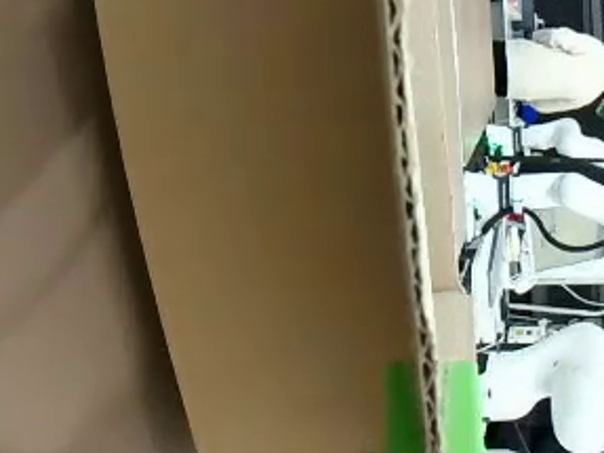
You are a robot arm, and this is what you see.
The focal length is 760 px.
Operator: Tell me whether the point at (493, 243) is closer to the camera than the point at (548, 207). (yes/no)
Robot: no
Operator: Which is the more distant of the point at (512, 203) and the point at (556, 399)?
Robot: the point at (512, 203)
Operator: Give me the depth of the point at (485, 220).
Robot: 2.41 metres
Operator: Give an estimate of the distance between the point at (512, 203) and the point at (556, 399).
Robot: 1.32 metres
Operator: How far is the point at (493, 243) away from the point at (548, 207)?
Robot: 0.44 metres
